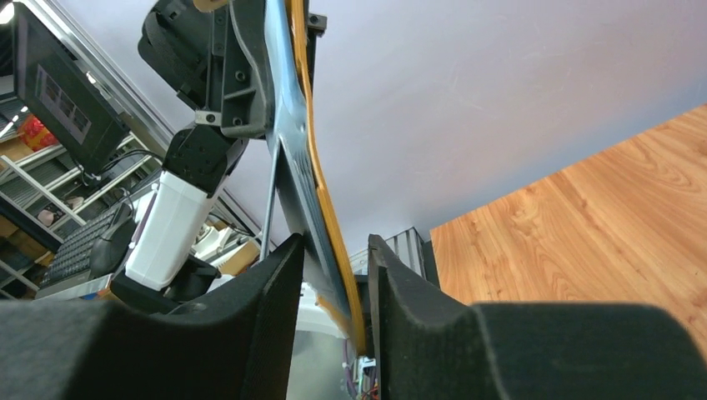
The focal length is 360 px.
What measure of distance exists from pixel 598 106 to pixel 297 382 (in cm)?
71.3

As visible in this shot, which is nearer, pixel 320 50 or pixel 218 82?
pixel 218 82

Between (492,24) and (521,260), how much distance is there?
376mm

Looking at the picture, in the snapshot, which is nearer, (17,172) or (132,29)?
(132,29)

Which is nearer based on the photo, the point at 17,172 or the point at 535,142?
the point at 535,142

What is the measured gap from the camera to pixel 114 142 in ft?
1.900

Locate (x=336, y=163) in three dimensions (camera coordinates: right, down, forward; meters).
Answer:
(-0.027, -0.067, 0.712)

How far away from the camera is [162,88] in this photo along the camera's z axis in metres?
0.649

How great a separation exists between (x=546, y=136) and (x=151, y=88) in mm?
730

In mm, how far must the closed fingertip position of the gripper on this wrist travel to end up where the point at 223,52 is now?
159

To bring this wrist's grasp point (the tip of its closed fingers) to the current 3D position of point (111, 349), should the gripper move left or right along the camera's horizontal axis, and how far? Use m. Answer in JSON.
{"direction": "left", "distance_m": 0.019}

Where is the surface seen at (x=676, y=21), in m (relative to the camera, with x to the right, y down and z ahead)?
(0.506, -0.274, 0.553)

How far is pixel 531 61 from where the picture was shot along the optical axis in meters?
0.594

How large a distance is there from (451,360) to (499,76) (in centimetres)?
65.7

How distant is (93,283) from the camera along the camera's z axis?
20.50 inches

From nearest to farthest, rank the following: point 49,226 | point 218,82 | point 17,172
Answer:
1. point 218,82
2. point 17,172
3. point 49,226

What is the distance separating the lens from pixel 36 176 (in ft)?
11.269

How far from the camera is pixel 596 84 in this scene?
605 millimetres

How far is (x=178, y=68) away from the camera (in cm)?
30.7

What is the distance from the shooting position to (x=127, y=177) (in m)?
3.917

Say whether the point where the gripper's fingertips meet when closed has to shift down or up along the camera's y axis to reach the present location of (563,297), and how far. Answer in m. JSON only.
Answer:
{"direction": "down", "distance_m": 0.110}

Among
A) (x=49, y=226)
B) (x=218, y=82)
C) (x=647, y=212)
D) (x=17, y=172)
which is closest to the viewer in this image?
(x=218, y=82)

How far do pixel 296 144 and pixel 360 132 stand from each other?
0.553 m

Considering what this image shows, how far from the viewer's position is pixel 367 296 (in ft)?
1.471

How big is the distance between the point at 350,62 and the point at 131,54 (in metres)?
0.386

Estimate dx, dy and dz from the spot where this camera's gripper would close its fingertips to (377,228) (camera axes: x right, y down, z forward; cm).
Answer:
(6.5, 4.9, 64.2)

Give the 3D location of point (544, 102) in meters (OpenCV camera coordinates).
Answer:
(0.343, -0.167, 0.627)
